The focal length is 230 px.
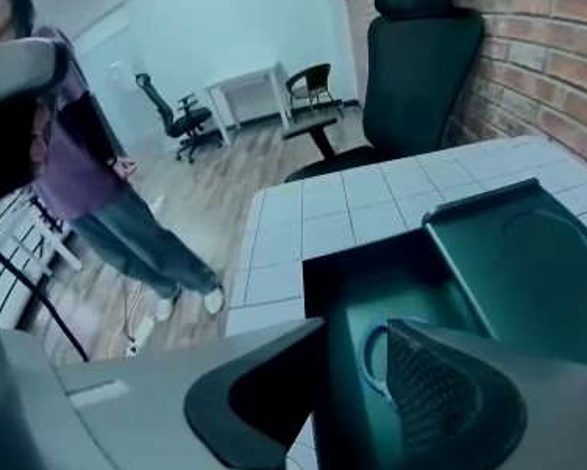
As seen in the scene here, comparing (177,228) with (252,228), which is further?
(177,228)

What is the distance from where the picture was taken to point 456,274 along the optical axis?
0.468 ft

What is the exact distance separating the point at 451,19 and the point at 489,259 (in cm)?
69.0

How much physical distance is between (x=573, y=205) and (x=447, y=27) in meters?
0.578

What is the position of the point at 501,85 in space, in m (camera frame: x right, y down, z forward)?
(0.484, -0.360, 0.349)

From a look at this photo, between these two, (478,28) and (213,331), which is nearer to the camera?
(478,28)

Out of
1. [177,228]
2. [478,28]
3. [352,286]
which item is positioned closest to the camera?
[352,286]

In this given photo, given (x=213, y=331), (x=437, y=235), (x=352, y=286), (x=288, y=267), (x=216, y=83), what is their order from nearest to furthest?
(x=437, y=235) < (x=352, y=286) < (x=288, y=267) < (x=213, y=331) < (x=216, y=83)

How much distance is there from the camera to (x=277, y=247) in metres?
0.319

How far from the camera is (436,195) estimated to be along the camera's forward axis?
28.4 cm

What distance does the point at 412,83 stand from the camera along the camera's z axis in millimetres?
588

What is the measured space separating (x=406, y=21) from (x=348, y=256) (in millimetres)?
835

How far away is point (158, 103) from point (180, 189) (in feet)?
4.091

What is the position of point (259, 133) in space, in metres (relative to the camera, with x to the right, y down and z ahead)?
(-0.450, -1.227, 2.782)

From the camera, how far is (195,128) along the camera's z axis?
305.4cm

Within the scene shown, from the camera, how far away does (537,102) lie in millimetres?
263

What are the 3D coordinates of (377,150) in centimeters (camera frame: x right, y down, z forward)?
(35.8, -37.2, 94.1)

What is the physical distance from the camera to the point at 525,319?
0.102 m

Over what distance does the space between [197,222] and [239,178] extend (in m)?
0.558

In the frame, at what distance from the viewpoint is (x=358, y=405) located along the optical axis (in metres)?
0.172

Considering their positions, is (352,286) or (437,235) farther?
(352,286)

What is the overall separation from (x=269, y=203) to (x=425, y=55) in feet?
2.115

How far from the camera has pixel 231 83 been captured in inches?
90.49
